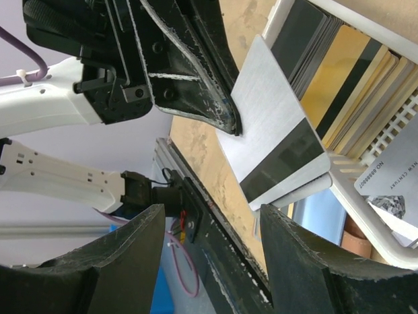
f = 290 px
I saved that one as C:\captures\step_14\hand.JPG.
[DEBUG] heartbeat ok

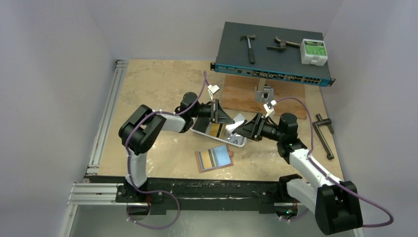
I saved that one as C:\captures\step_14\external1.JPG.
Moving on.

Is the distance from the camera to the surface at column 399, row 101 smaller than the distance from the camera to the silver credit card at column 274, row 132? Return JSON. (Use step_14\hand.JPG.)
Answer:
{"value": false}
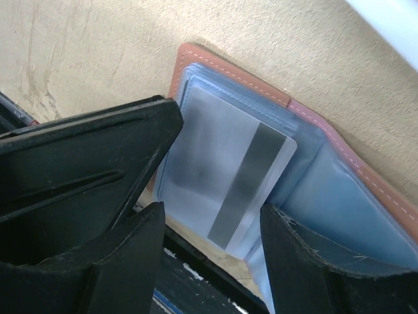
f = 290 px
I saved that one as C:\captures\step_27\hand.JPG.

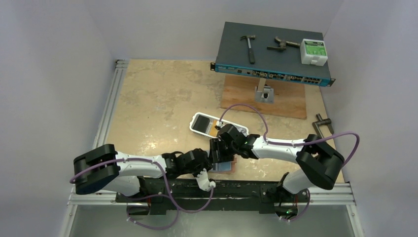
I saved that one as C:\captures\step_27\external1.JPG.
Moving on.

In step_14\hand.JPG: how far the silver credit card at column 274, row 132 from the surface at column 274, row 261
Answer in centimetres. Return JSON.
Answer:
{"value_cm": 4.9}
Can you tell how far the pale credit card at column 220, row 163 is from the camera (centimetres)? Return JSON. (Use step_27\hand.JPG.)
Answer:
{"value_cm": 14.5}
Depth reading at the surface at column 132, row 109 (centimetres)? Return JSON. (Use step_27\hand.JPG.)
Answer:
{"value_cm": 11.8}
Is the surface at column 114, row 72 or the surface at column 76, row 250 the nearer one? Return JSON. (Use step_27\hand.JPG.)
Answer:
{"value": "surface at column 76, row 250"}
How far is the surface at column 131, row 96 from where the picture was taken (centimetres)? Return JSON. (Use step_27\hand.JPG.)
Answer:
{"value_cm": 18.3}
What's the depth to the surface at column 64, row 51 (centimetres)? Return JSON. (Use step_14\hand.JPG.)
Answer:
{"value_cm": 26.3}
